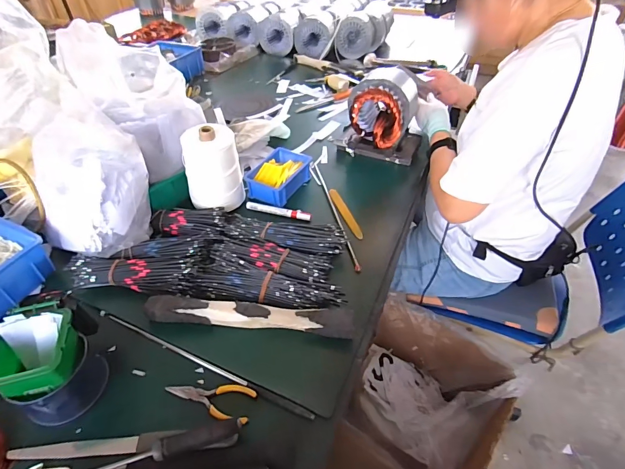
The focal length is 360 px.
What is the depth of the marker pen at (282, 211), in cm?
75.3
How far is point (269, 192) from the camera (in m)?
0.78
